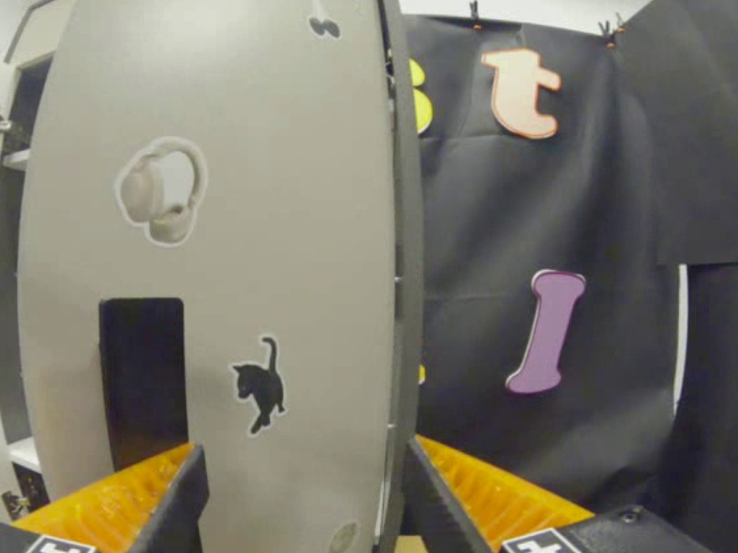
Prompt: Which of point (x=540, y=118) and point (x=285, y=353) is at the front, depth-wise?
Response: point (x=285, y=353)

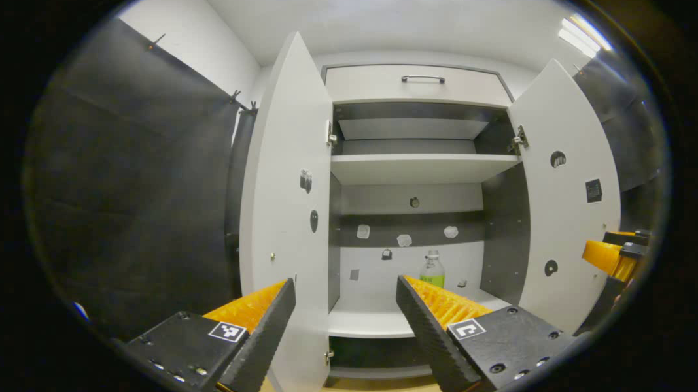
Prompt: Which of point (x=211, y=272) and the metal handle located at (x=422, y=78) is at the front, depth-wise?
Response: metal handle located at (x=422, y=78)

